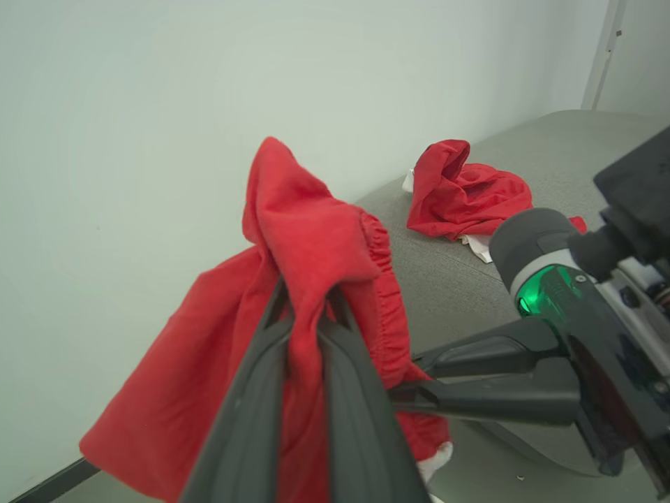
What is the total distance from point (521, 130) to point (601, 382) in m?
0.949

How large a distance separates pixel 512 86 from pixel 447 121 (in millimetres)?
335

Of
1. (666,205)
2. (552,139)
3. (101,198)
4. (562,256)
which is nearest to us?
(666,205)

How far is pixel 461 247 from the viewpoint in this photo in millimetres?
516

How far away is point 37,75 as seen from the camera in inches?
13.03

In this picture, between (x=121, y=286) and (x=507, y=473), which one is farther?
(x=507, y=473)

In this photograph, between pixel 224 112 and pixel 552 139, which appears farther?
pixel 552 139

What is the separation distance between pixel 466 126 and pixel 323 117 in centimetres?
52.3

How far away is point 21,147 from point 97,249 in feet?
0.482

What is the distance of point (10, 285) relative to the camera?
1.221 ft

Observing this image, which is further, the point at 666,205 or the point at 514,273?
the point at 514,273

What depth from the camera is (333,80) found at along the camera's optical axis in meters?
0.608

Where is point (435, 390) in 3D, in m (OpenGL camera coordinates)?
(0.041, -0.057, -0.140)

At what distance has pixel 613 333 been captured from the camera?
145 mm

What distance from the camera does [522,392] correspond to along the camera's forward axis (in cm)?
13.7

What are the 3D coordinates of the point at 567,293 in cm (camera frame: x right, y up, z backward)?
(10.5, -1.9, -16.1)

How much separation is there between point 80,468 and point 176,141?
22.32 inches

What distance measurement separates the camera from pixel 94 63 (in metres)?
0.364

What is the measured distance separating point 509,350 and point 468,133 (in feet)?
3.153

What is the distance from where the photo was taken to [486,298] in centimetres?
47.6

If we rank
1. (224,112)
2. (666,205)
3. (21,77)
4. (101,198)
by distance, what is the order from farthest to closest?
(224,112)
(101,198)
(21,77)
(666,205)

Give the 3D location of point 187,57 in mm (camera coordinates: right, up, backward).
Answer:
(-192, 253, -433)

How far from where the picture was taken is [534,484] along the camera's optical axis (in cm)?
54.5
